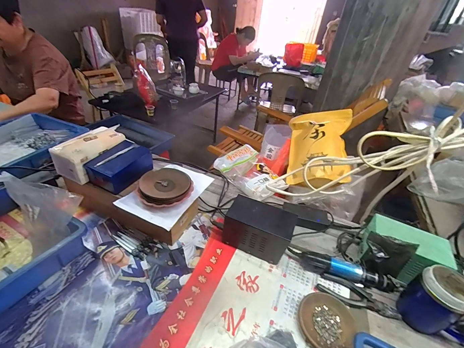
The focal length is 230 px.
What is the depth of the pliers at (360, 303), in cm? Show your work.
Opposite edges: (321, 276), (401, 318)
Actual size across the view ~ 20.2 cm
Size in pixels = sqrt((401 - 321)**2 + (318 - 276)**2) = 90 px
Distance = focal length * actual size / size in pixels = 230 * 20.2 / 90 = 51.6 cm
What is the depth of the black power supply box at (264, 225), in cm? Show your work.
Opposite edges: (225, 215), (290, 241)
Actual size across the view ~ 17.9 cm
Size in pixels = sqrt((290 - 225)**2 + (241 - 215)**2) = 70 px
Distance = focal length * actual size / size in pixels = 230 * 17.9 / 70 = 58.8 cm
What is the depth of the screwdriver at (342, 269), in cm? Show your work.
Opposite edges: (289, 251), (393, 280)
Actual size across the view ~ 26.1 cm
Size in pixels = sqrt((393 - 289)**2 + (280 - 251)**2) = 108 px
Distance = focal length * actual size / size in pixels = 230 * 26.1 / 108 = 55.6 cm
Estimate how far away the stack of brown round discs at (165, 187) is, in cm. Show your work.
Opposite edges: (137, 187), (193, 187)
Actual size across the view ~ 13.9 cm
Size in pixels = 193 - 137 = 56 px
Distance = focal length * actual size / size in pixels = 230 * 13.9 / 56 = 57.1 cm
